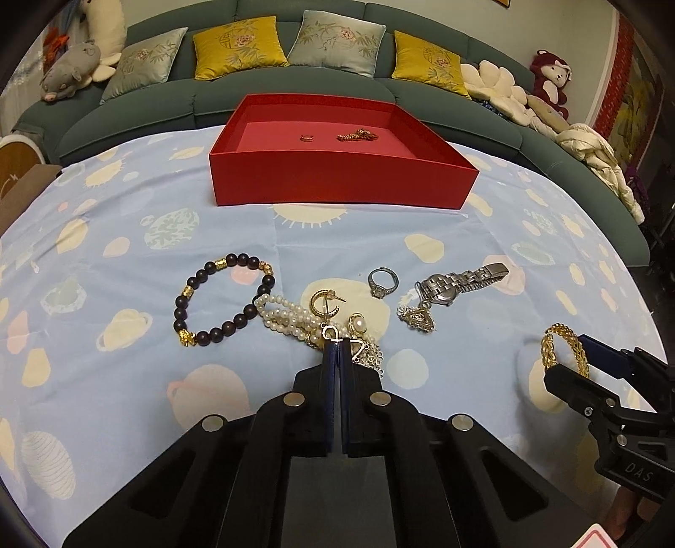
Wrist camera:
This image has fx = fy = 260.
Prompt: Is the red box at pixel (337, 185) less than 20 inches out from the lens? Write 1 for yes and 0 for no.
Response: 1

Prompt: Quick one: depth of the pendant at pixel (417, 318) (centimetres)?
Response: 15.8 centimetres

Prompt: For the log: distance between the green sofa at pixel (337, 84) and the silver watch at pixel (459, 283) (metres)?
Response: 0.904 metres

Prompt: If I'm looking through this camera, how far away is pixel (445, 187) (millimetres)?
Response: 222 millimetres

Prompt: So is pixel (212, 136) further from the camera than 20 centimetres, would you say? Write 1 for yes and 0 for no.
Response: 1

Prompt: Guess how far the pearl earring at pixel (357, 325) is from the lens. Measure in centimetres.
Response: 14.7 centimetres

